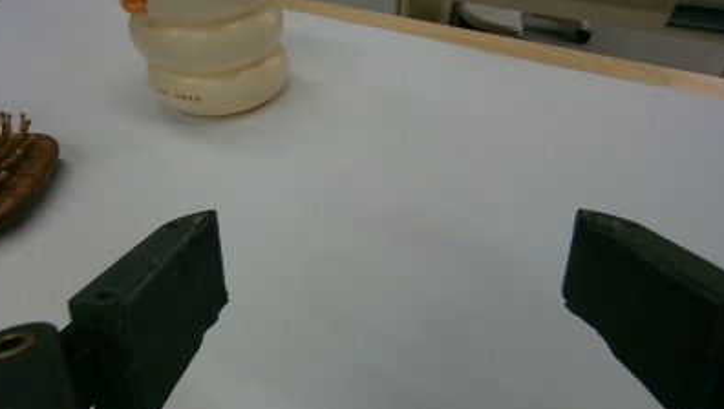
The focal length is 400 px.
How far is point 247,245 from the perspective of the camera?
19.9cm

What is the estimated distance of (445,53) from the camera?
1.168 feet

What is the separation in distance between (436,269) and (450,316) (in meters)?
0.03

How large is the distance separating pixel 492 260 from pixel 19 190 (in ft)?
0.80

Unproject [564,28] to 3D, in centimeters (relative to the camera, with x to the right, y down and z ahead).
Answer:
(94.1, -82.3, 184.1)

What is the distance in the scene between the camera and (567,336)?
0.17m

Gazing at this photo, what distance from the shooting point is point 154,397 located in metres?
0.07

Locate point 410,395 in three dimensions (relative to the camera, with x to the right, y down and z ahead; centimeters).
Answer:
(1.8, 7.1, 14.8)

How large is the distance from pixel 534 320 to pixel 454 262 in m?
0.04

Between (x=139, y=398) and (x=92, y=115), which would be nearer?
(x=139, y=398)

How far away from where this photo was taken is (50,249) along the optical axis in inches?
7.75

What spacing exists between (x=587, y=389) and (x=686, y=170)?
168 mm

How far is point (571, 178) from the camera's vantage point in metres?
0.23

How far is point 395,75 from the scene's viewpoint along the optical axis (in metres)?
0.33

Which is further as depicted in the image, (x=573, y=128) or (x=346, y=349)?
(x=573, y=128)

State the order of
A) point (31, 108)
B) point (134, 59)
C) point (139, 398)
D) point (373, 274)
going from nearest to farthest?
point (139, 398), point (373, 274), point (31, 108), point (134, 59)

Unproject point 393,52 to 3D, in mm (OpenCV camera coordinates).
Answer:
(29, -138, 358)

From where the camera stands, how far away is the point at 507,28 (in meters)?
1.73

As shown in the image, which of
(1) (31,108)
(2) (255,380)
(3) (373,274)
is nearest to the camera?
(2) (255,380)

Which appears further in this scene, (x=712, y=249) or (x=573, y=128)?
(x=573, y=128)

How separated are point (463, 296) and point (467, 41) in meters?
0.34

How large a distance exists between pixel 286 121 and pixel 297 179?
64 millimetres

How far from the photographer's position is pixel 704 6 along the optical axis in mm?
1051
